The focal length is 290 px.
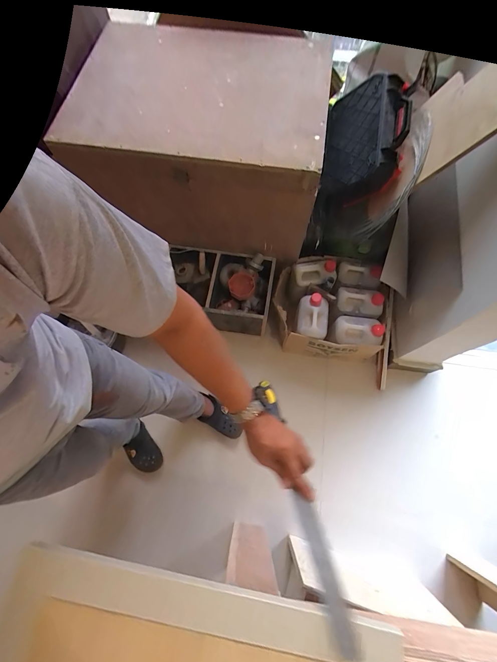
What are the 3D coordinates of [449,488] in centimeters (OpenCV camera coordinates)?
(76.8, 60.2, 112.4)

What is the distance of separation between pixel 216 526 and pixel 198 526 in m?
0.064

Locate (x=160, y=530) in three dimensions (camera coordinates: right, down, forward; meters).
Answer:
(-0.313, 0.709, 1.048)

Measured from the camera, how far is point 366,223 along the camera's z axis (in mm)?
971

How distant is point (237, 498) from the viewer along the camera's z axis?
3.596 ft

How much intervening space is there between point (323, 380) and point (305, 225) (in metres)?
0.693

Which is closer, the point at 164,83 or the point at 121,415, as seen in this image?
the point at 121,415

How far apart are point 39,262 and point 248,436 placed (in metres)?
0.396

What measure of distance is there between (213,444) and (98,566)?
818mm

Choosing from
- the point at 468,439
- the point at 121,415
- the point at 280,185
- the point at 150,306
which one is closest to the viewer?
the point at 150,306

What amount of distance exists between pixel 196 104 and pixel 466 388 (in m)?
1.503

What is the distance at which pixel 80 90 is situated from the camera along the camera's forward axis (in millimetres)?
1044

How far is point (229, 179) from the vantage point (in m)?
0.950

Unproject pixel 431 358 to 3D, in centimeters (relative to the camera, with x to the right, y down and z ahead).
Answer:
(69.6, 10.6, 112.3)

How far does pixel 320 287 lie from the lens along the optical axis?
1165mm

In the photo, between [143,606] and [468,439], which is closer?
[143,606]

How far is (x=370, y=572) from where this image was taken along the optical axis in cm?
104.2

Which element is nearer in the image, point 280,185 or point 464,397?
point 280,185

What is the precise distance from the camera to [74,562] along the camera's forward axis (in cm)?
37.9

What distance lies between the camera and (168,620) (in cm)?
35.5

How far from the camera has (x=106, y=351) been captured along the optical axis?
62.5 cm

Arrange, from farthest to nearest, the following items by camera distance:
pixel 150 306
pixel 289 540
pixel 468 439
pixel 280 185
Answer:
1. pixel 468 439
2. pixel 289 540
3. pixel 280 185
4. pixel 150 306

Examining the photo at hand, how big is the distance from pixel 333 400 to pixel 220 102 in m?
1.230
